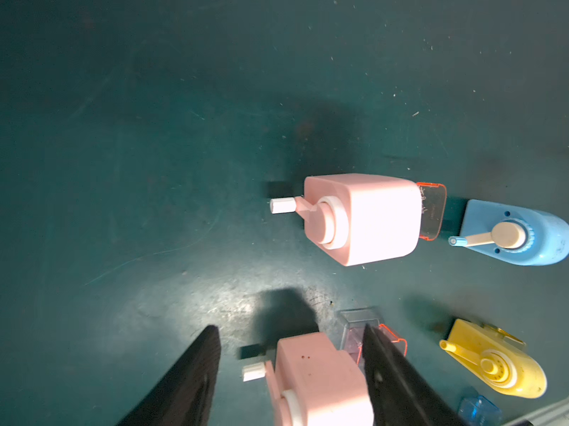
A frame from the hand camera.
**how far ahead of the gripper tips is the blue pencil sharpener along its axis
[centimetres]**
Around 13.9 cm forward.

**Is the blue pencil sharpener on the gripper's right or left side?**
Easy: right.

